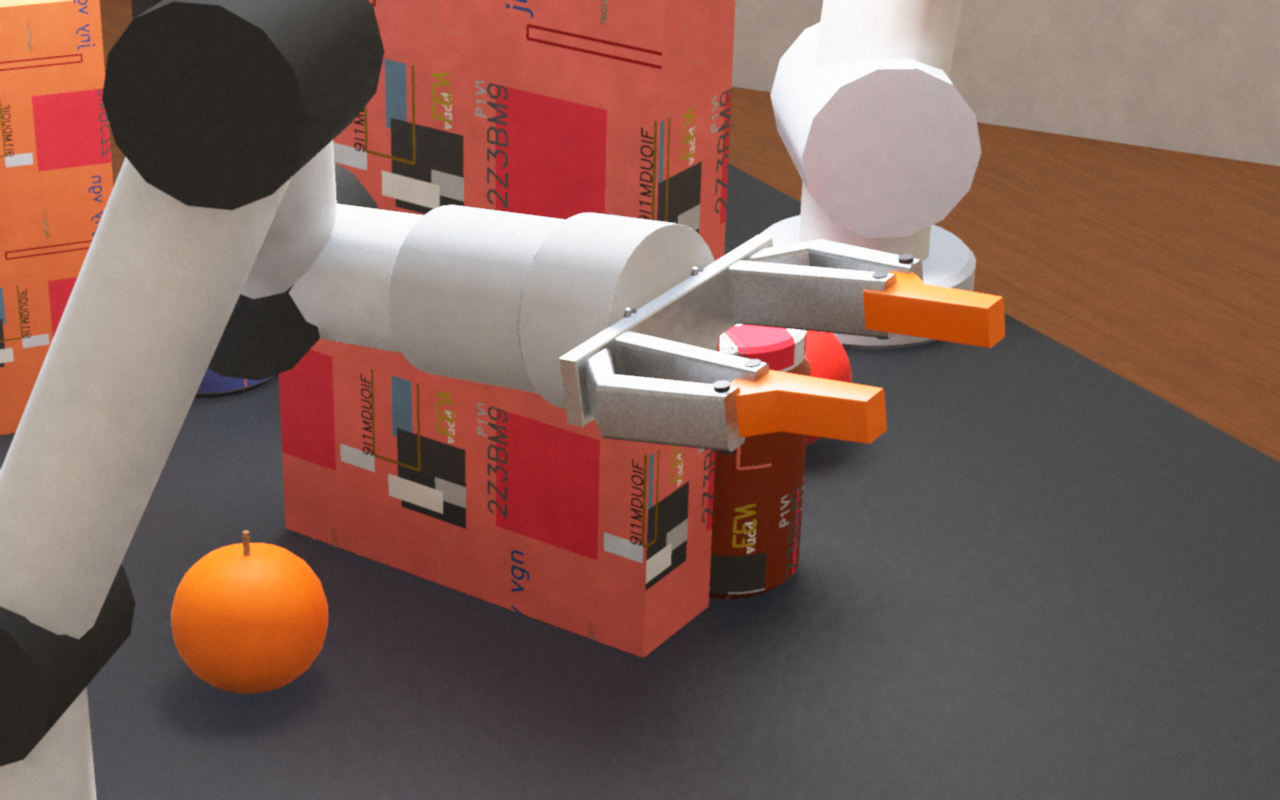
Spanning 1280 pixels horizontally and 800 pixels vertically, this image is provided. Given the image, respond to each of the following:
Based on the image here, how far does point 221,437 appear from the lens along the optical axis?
1.122 metres

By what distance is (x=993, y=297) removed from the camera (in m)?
0.646

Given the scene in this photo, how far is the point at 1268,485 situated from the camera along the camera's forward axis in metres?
1.104

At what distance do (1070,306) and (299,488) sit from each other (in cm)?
277.7

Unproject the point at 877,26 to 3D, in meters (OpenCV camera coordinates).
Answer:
(0.120, -0.189, 1.186)

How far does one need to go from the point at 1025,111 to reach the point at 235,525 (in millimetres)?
3573

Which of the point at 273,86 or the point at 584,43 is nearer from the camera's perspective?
the point at 273,86

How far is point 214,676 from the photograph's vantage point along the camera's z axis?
0.897 metres

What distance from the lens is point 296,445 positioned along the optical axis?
1017 mm

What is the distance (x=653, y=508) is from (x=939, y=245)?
410 mm

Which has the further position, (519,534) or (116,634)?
(519,534)

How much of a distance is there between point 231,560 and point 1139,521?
420mm

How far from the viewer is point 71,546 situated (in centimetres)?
68.8

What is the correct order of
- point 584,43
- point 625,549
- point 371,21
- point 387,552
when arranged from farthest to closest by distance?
1. point 387,552
2. point 625,549
3. point 584,43
4. point 371,21

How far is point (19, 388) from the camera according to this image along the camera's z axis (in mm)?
1111

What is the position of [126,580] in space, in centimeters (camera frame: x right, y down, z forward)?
(-16.4, 5.8, 74.9)

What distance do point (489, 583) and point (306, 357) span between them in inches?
4.89

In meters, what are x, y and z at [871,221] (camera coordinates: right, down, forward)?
(0.120, -0.092, 1.212)

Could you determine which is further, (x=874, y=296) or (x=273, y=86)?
(x=874, y=296)

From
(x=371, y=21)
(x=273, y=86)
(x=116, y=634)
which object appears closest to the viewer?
(x=273, y=86)

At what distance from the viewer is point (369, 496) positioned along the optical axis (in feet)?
3.292

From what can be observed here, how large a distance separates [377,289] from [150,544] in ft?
1.185

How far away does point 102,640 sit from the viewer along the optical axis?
73.1cm
